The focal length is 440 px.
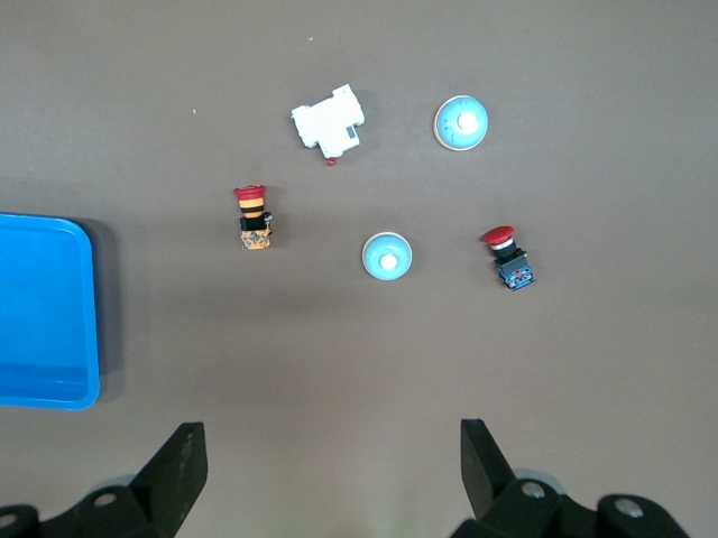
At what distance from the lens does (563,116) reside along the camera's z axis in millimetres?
529

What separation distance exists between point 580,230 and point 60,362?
732 mm

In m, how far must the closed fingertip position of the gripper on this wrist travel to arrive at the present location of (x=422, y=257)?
0.423

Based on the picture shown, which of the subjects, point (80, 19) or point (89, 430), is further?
point (89, 430)

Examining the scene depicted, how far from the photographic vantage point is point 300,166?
21.48 inches

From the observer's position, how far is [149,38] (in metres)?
0.514

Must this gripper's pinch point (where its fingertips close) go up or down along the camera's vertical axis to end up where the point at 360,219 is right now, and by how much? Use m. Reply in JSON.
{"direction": "up", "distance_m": 0.126}

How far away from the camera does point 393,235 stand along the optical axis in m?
0.546

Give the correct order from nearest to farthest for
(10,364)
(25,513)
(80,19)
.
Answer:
(25,513) < (80,19) < (10,364)

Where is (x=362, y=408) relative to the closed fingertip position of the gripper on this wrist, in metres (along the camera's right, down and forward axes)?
(0.013, 0.136, 0.453)

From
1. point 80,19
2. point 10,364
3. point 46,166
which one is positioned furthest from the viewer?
point 10,364

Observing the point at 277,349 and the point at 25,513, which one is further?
the point at 277,349

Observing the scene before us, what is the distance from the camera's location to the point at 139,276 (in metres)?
0.578

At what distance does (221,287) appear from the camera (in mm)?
580

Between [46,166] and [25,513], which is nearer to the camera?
[25,513]

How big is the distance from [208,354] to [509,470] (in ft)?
1.810

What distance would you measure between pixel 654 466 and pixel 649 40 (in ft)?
1.912

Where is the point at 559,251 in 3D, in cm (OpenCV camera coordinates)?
(25.8, -2.5, 56.5)

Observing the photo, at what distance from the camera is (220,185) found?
1.809ft

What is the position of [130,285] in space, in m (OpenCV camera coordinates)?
(-0.311, 0.020, 0.581)

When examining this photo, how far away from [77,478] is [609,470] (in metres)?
0.794

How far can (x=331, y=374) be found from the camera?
60.6 centimetres

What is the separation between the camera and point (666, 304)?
22.78 inches

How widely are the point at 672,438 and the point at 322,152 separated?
0.639 metres

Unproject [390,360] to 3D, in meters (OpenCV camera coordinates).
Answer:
(0.041, 0.124, 0.601)

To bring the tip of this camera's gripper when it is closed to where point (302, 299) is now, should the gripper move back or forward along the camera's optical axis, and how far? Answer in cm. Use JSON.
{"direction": "forward", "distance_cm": 42.0}

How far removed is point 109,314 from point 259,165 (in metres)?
0.293
